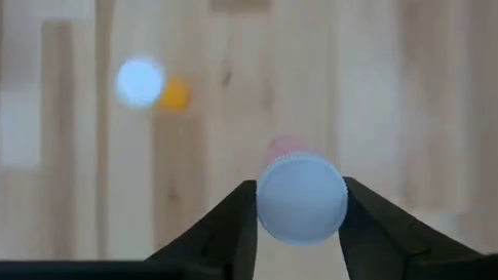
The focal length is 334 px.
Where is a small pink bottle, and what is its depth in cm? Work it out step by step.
Location: (300, 197)
Edge pixels: (287, 242), (316, 154)
Size in the image = √((316 − 287)² + (242 − 154)²) = 93 px
Physical size ≈ 2.6 cm
Distance from the camera = focal length × physical size / size in the image = 334 × 2.6 / 93 = 9.3 cm
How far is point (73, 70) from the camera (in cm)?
24.8
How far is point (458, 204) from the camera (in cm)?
22.6
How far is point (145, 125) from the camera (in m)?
0.24
